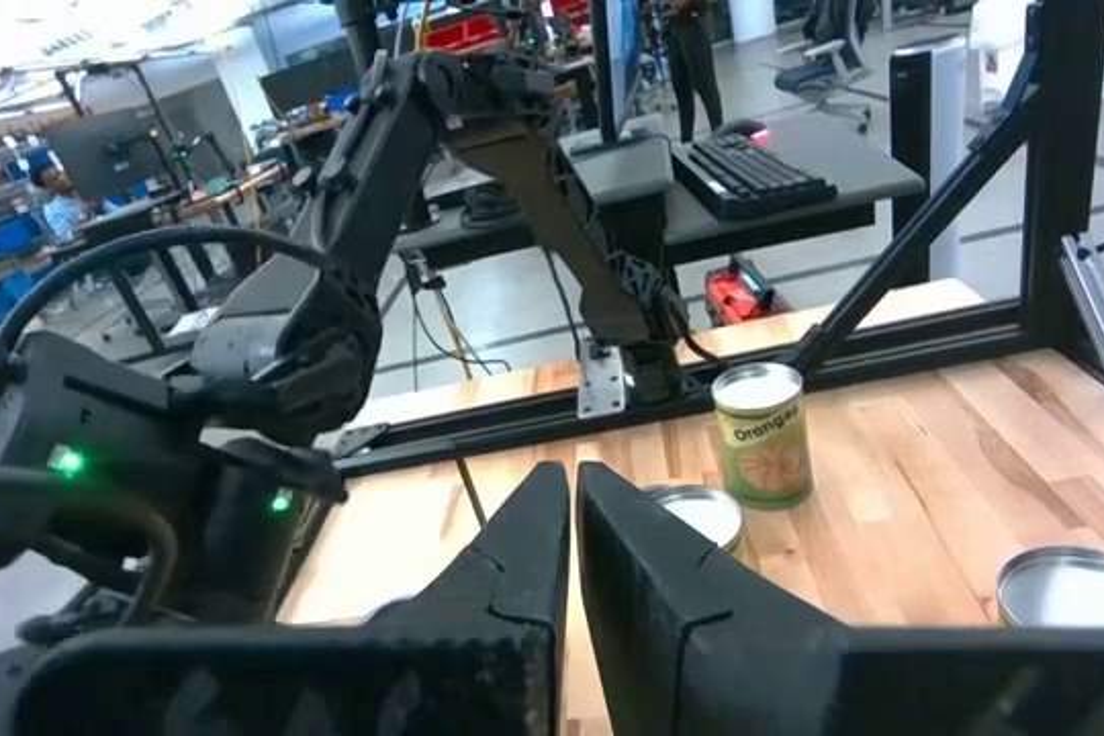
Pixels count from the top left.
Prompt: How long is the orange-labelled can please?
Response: 11.4 centimeters

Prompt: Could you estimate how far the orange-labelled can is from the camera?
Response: 49.9 centimeters

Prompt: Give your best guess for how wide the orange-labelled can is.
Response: 7.0 centimeters

